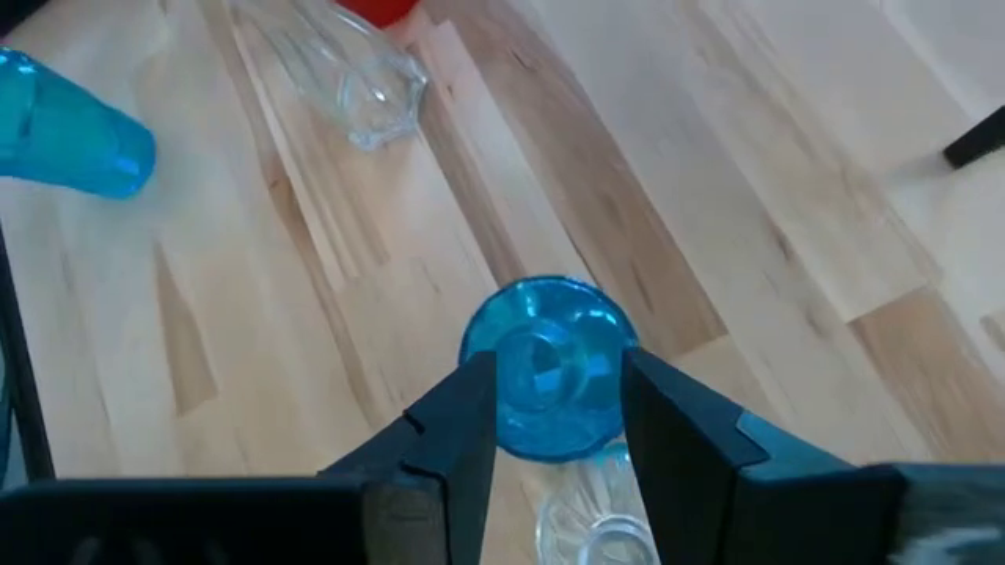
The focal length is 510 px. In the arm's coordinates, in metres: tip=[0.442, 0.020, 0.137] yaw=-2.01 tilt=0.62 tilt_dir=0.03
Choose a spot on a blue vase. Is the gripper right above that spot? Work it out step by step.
Blue vase: pixel (548, 377)
Going straight down, the gripper lands at: (597, 373)
Offset right in the picture ≈ -0.014 m
Offset up in the picture ≈ -0.001 m
Picture right, in the arm's axes = (cos(yaw), sin(yaw)) = (cos(-2.01), sin(-2.01)) = (-0.425, -0.905)
Picture up, in the arm's axes = (-sin(yaw), cos(yaw)) = (0.905, -0.425)
Move = offset right · picture right + offset up · picture up = -0.014 · (-0.425, -0.905) + (-0.001) · (0.905, -0.425) = (0.005, 0.013) m
New position = tip + move = (0.442, 0.020) + (0.005, 0.013) = (0.447, 0.033) m
Distance to move = √(0.005² + 0.013²) = 0.014 m
Lined up (within 0.02 m)? 0.014 < 0.02, so yes
